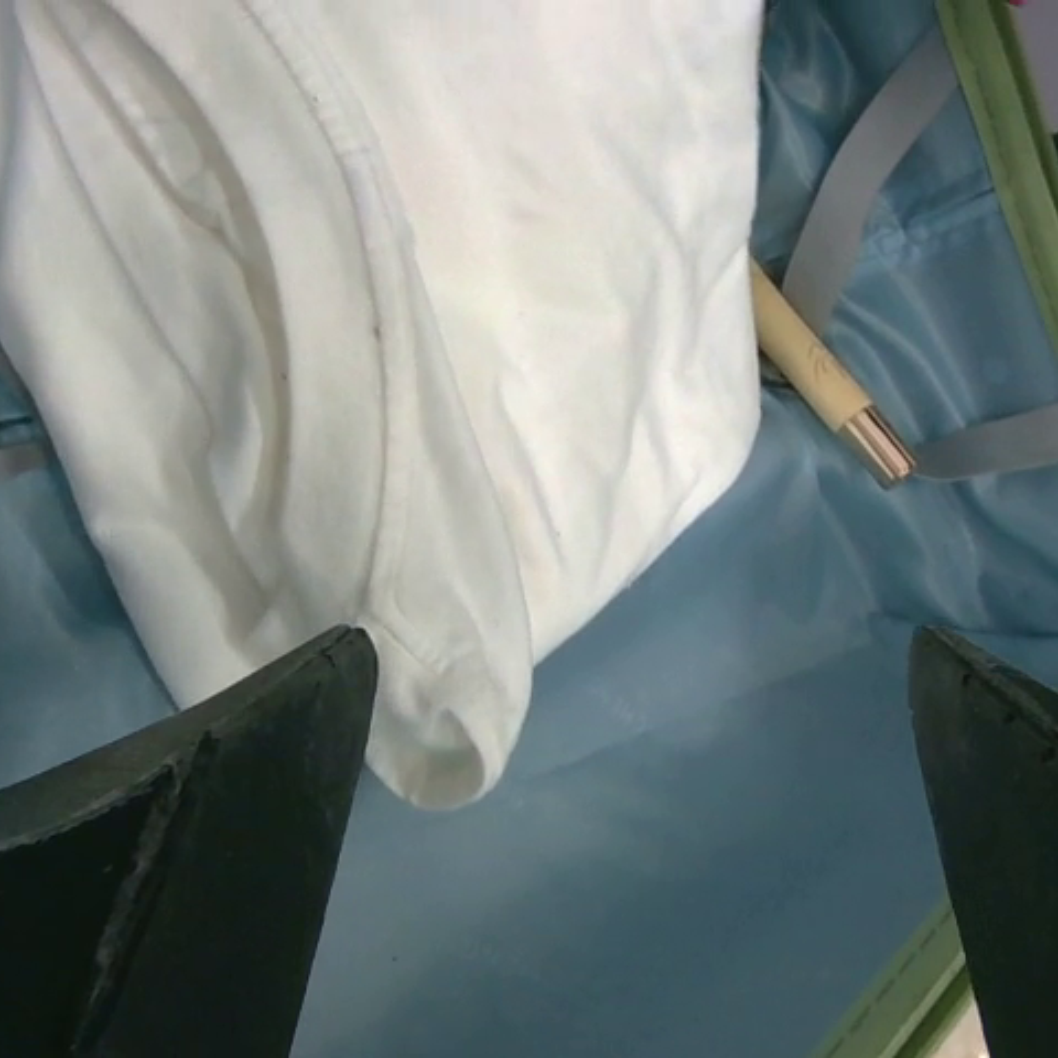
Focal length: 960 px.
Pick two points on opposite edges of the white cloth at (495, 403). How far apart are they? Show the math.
Real span ≈ 21.7 cm
Edge pixels: (38, 403), (757, 403)
Apparent span = 757 − 38 = 719 px
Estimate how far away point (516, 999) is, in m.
0.275
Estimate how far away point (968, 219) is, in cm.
37.6
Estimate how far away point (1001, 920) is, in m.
0.110
